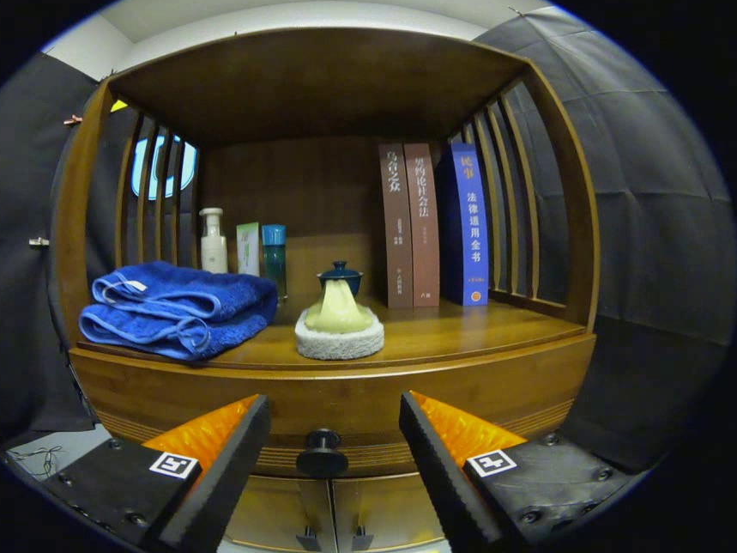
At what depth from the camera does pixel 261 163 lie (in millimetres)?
489

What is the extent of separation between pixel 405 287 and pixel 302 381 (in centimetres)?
23.6

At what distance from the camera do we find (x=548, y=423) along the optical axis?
7.84 inches

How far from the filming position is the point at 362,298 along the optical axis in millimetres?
456

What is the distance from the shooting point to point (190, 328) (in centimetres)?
18.4

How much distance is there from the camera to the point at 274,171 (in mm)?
494

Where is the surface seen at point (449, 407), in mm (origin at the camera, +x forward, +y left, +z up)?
(123, -42, -74)

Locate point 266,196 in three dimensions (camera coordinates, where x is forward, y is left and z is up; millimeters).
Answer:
(497, 193, 180)

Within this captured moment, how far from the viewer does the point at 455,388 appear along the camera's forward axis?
191 millimetres

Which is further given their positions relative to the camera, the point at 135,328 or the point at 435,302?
the point at 435,302

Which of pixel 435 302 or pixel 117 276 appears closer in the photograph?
pixel 117 276

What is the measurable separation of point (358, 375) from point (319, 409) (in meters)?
0.04

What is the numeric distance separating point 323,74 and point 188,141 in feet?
1.02

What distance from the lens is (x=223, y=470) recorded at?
0.06m

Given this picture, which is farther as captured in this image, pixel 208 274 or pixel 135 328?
pixel 208 274

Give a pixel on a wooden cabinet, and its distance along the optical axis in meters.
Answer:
[330,220], 0.517 meters

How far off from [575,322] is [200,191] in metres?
0.66

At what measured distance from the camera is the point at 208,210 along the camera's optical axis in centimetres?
38.3
